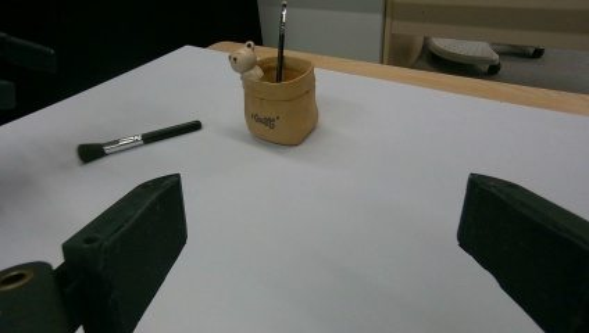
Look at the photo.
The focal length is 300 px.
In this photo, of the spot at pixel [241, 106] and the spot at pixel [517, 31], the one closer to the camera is the spot at pixel [241, 106].
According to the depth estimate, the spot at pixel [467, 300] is 191 mm from the camera.
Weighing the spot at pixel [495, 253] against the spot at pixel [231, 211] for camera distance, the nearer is the spot at pixel [495, 253].
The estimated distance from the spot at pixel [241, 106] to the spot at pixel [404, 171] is 242 mm.
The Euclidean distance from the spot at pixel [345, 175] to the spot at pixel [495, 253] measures 213 mm.
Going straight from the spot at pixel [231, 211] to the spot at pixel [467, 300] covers 192 mm.
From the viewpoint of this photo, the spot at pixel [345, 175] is 293 mm away.
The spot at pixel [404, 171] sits 288 mm from the camera.
